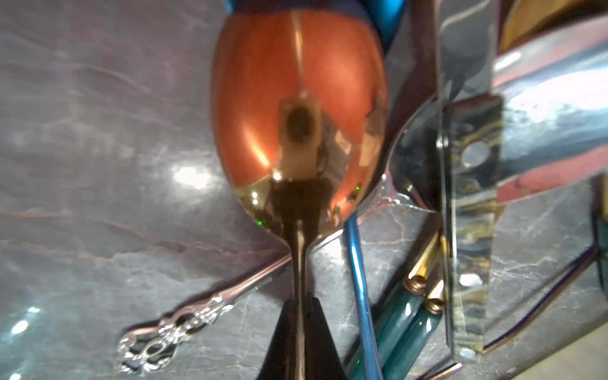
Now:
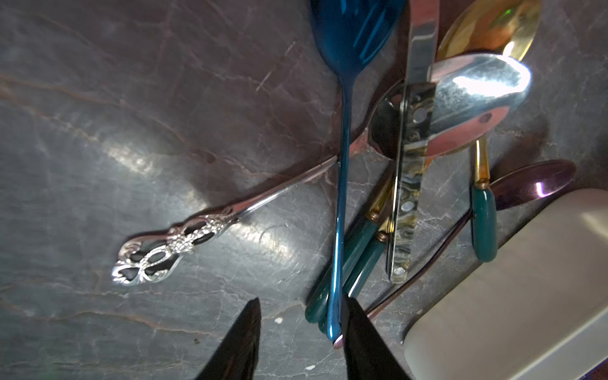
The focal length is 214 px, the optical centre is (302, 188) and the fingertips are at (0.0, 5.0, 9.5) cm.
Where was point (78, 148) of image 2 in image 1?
[44, 262]
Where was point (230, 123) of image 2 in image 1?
[190, 208]
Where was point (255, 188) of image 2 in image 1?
[243, 269]
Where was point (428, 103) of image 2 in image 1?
[490, 132]
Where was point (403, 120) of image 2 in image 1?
[444, 163]
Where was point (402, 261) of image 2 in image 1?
[472, 343]
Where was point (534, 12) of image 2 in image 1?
out of view
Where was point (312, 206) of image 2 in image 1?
[324, 276]
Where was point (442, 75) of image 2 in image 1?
[519, 78]
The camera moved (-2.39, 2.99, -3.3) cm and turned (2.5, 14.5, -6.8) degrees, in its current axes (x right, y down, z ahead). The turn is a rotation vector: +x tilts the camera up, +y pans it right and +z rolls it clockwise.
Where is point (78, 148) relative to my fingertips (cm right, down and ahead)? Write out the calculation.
Same point in image 1: (44, 262)
Lens distortion: small
Without the rotation = (44, 262) rotated by (-2.5, -14.5, 6.8) degrees = (-176, 262)
Shift in x = -176 - 78 = -254 px
Pixels from centre = -176 - 302 = -478 px
Depth = (focal length * move right - pixels from centre * move ahead) / shift = (214 * (-2.39) - (-478) * (-3.3)) / (-254) = (-511.46 - 1577.4) / (-254) = -2088.86 / (-254) = 8.2 cm
Right of the camera: about -8.7 cm
Down from the camera: about -1.4 cm
From the fingertips = (right, down, depth) - fingertips = (-8.7, -1.4, 8.2) - (0.0, 5.0, 9.5) = (-8.7, -6.4, -1.3) cm
Between the fingers? no
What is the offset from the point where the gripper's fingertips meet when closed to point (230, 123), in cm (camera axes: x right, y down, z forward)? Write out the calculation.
Same point in image 1: (190, 208)
Lens distortion: small
Without the rotation = (190, 208) rotated by (-2.5, -14.5, 6.8) degrees = (105, 203)
Shift in x = 105 - 230 = -125 px
Pixels from centre = 105 - 302 = -197 px
Depth = (focal length * move right - pixels from centre * move ahead) / shift = (214 * (-2.39) - (-197) * (-3.3)) / (-125) = (-511.46 - 650.1) / (-125) = -1161.56 / (-125) = 9.3 cm
Right of the camera = (x - centre x) * depth / focal length = (230 - 302) * 9.3 / 214 = -3.1 cm
Down from the camera = (y - centre y) * depth / focal length = (123 - 188) * 9.3 / 214 = -2.8 cm
From the fingertips = (right, down, depth) - fingertips = (-3.1, -2.8, 9.3) - (0.0, 5.0, 9.5) = (-3.1, -7.8, -0.2) cm
Between the fingers? no
